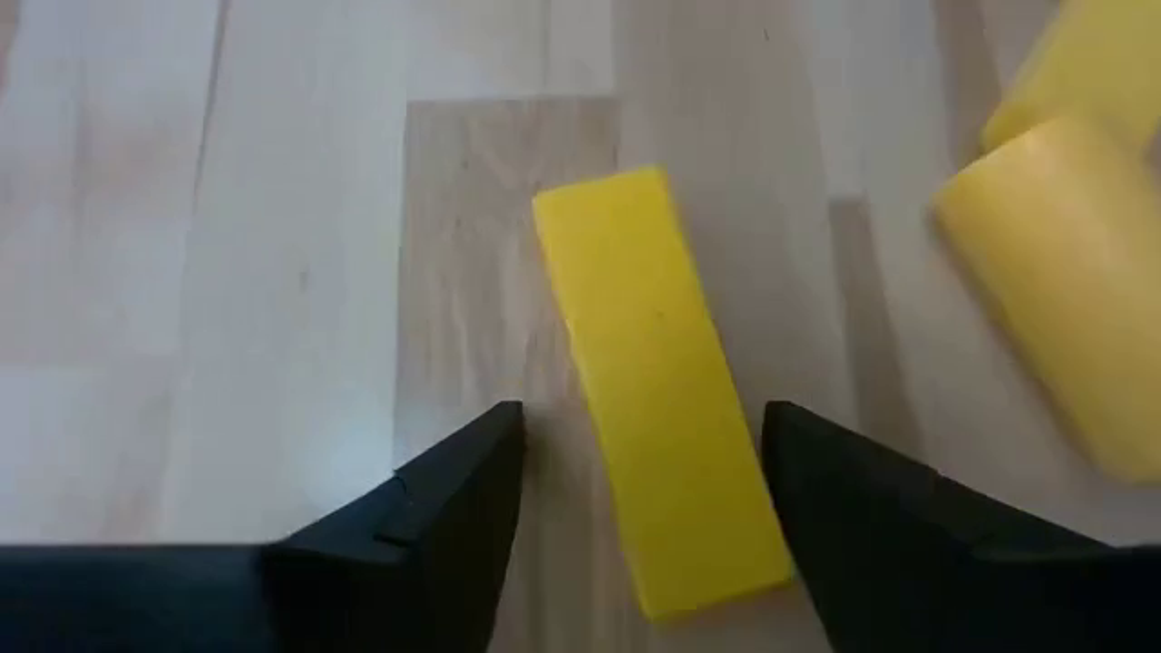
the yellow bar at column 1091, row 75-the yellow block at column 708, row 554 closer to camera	the yellow block
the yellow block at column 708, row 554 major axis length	7 cm
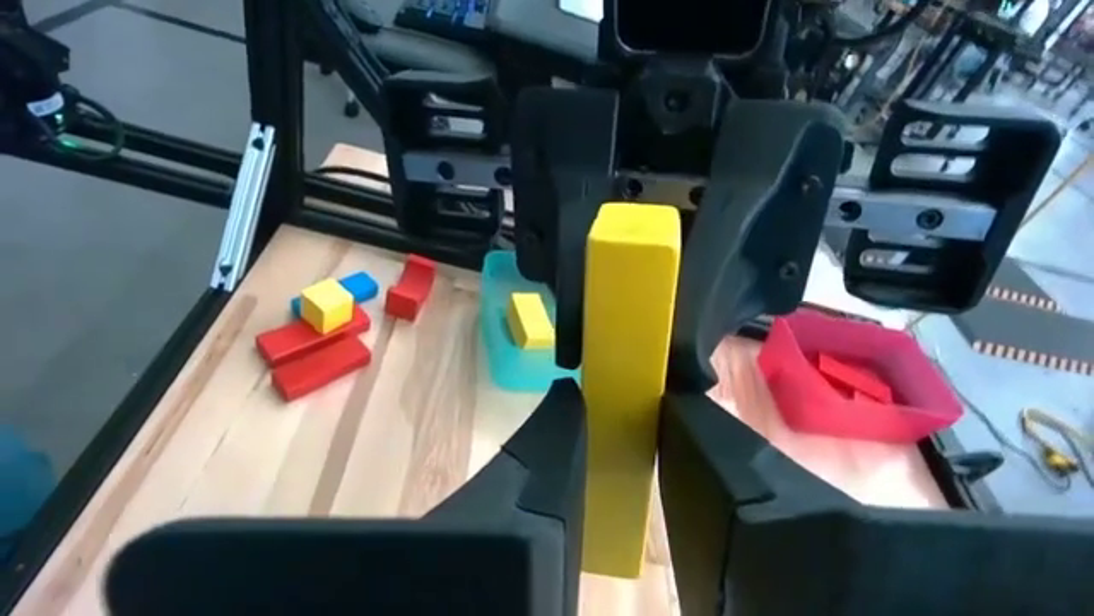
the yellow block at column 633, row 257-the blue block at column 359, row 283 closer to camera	the yellow block
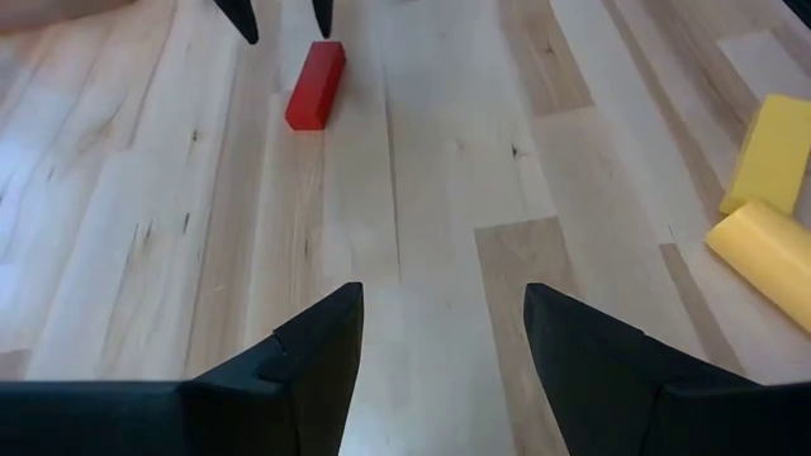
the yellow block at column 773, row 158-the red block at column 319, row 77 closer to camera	the yellow block
